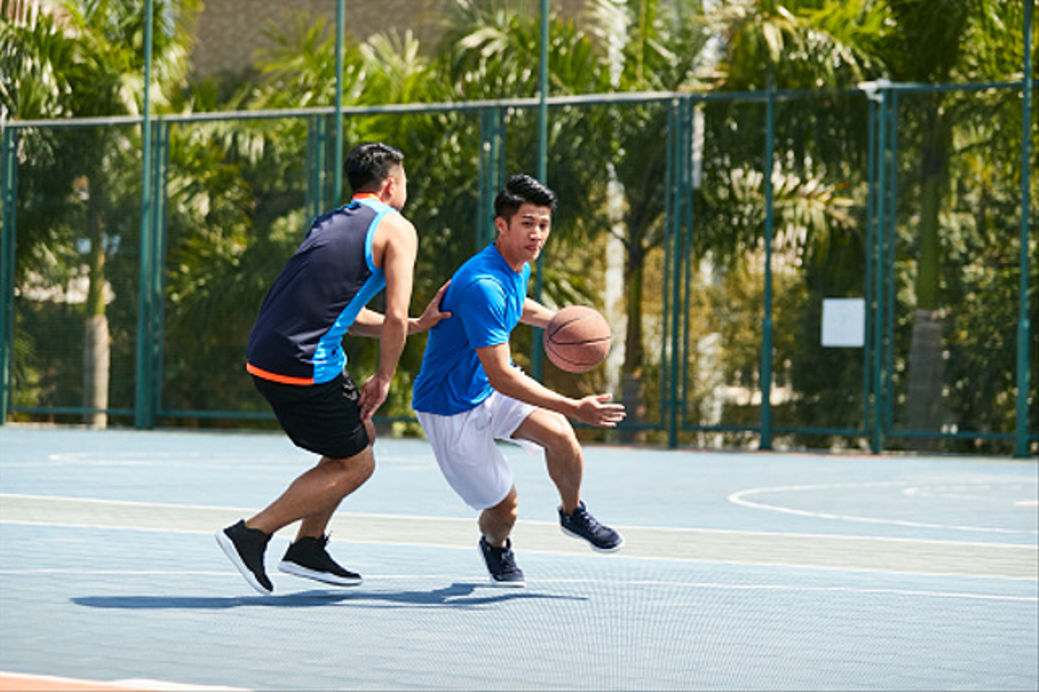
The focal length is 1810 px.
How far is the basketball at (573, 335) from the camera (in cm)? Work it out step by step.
Endpoints: (577, 305), (577, 373)
True span ≈ 27.4 cm
Span in the image = 373 - 305 = 68 px
Depth = focal length × true span / span in the image = 1810 × 27.4 / 68 = 729.3 cm
